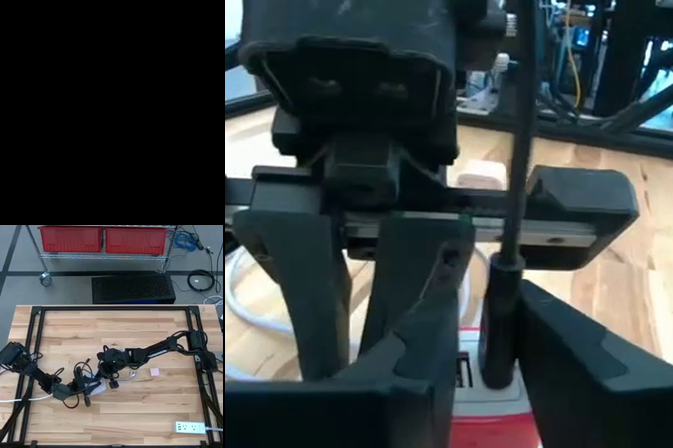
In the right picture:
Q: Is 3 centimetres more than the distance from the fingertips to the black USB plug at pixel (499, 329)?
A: Yes.
